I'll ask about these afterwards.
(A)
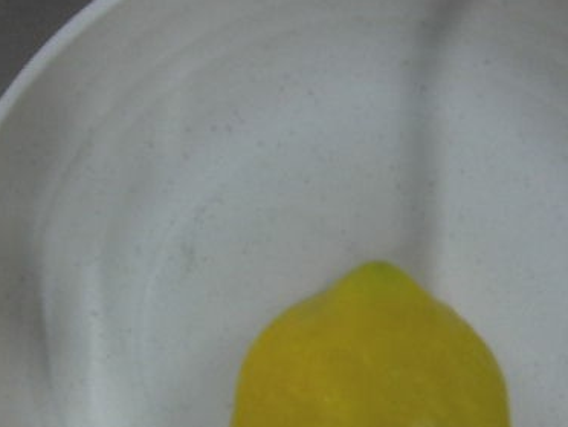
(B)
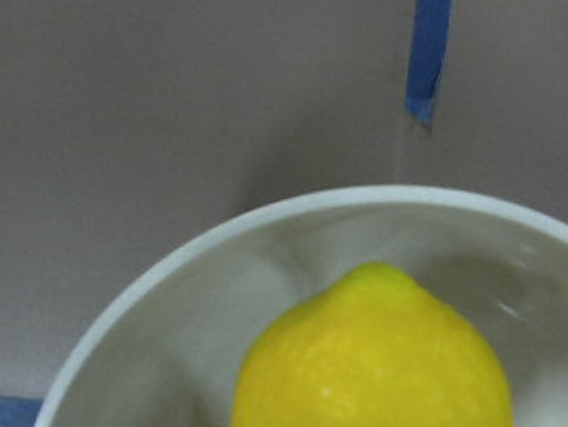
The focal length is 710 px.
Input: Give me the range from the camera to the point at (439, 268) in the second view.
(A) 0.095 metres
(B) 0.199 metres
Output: (B)
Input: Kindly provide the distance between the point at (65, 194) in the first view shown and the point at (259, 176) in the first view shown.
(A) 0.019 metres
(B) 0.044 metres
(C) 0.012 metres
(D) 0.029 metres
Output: (B)
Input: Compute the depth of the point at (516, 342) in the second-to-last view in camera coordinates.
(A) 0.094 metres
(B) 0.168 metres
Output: (B)
